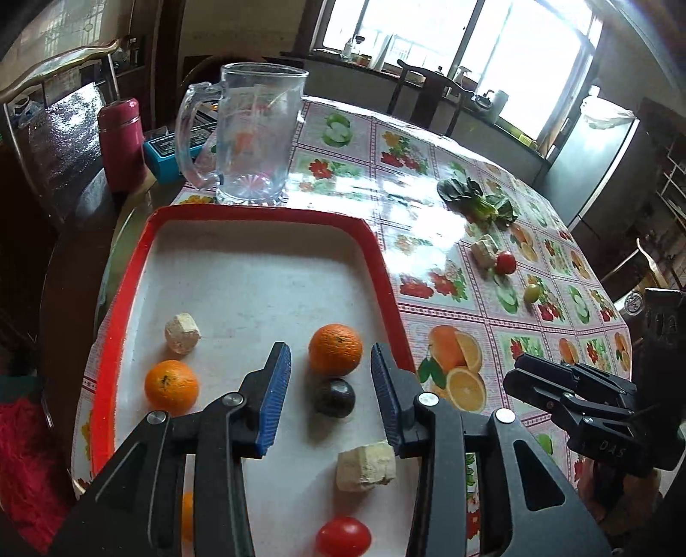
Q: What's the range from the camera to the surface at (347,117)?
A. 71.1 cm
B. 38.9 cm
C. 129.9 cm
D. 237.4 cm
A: B.
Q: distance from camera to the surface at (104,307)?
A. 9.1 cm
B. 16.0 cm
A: B.
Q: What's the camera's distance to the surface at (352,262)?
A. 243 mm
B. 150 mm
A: A.
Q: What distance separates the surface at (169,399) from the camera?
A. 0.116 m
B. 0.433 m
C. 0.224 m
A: A.
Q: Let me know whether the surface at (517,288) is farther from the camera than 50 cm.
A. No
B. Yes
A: A.
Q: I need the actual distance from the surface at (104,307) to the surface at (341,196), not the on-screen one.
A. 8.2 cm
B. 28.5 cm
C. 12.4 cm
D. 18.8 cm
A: B.
